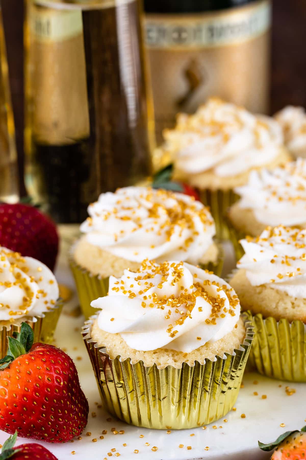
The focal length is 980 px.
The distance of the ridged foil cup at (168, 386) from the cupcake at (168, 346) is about 1.6 centimeters.
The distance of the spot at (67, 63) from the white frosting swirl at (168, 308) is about 17.9 centimeters.
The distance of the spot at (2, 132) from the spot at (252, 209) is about 14.8 centimeters.
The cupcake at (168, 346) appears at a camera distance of 39.1 centimeters.
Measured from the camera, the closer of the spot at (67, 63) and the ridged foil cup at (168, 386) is the ridged foil cup at (168, 386).
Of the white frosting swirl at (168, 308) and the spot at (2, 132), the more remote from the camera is the spot at (2, 132).
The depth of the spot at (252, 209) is 52.1 centimeters.
